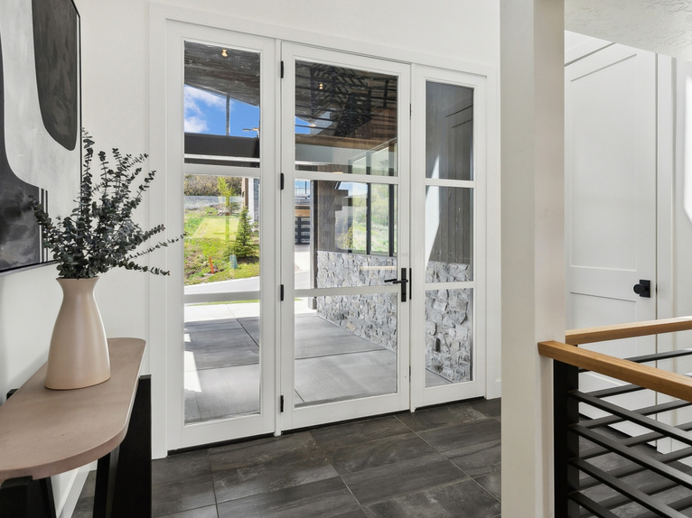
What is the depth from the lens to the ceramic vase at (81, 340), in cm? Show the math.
Edges: (76, 278), (75, 389)
True size parallel to the image plane ≈ 28.4 cm
Apparent size = √((76 - 75)² + (389 - 278)²) = 111 px
Focal length ≈ 460 px
Distance = focal length × true size / apparent size = 460 × 28.4 / 111 = 117.7 cm
